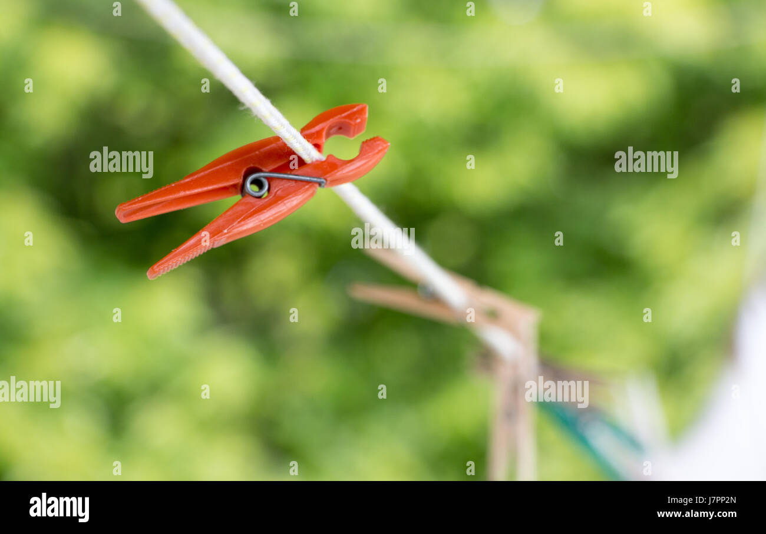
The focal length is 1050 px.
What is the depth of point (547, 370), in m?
0.410
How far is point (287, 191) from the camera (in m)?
0.278
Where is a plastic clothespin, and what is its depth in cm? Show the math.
Position in the image: (257, 184)
Edges: (122, 221), (382, 138)
Size in the image = √((382 − 122)² + (221 − 138)²) = 273 px
Real size ≈ 7.3 cm
Distance = focal length × real size / size in the image = 1050 × 7.3 / 273 = 28.1 cm
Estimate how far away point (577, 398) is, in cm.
41.0
